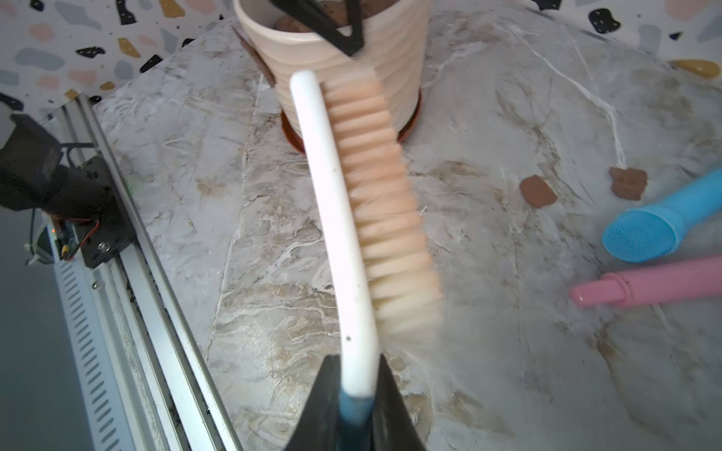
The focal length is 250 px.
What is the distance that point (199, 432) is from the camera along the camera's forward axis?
0.264 metres

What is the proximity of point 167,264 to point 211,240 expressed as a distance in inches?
2.59

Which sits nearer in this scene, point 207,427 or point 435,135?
point 207,427

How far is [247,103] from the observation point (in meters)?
0.451

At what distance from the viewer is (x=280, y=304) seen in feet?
0.998

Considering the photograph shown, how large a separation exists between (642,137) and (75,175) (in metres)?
0.766

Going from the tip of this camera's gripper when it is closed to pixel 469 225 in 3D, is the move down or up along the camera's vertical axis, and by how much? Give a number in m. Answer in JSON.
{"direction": "up", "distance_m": 0.049}

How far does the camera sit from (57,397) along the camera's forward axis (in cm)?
29.8

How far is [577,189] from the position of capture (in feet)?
1.004

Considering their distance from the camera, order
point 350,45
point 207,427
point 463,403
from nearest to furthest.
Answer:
point 350,45, point 463,403, point 207,427

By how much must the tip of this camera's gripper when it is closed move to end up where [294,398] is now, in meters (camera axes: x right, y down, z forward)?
(-0.065, 0.120, 0.169)

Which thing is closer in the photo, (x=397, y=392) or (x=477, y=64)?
(x=397, y=392)

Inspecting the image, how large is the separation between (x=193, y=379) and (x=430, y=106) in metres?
0.461

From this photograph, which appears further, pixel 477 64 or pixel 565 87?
pixel 477 64

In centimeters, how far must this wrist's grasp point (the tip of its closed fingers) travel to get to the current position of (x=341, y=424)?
3.2

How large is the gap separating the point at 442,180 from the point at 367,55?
177 mm

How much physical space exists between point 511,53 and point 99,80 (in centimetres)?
81.4

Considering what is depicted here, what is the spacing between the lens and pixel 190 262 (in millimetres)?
344

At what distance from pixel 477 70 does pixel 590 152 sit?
19.7 cm

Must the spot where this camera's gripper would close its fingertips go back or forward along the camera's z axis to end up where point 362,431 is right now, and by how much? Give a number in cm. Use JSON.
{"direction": "back", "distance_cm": 3.1}

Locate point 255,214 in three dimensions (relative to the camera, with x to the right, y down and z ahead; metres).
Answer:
(-0.142, -0.012, 0.358)

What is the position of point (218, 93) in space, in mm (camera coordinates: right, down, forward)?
(-258, -229, 475)

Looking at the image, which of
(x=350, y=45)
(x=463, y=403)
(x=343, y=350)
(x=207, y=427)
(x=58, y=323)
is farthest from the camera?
(x=58, y=323)

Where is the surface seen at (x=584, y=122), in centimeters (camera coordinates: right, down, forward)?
(30.8, -12.7, 34.0)

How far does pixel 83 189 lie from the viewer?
0.363 meters

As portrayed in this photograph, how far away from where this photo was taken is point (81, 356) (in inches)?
12.30

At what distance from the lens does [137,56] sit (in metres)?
0.556
